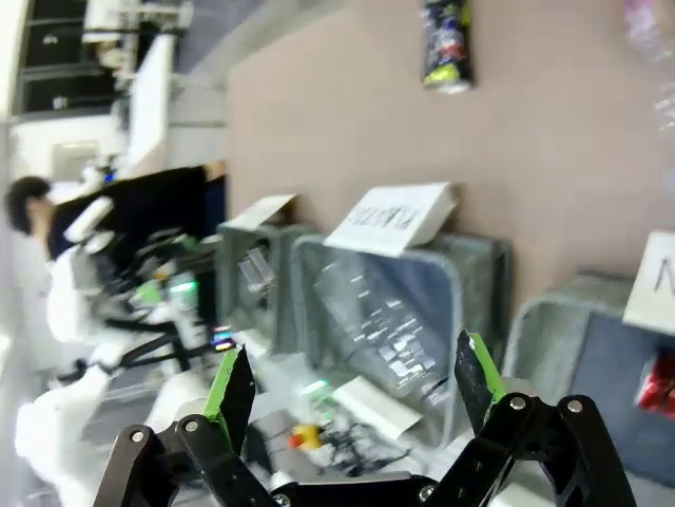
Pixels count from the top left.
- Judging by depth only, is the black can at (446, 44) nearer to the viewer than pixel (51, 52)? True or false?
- True
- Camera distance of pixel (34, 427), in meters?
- It's roughly 0.52 meters from the lens.
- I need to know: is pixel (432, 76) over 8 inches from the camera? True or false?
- True
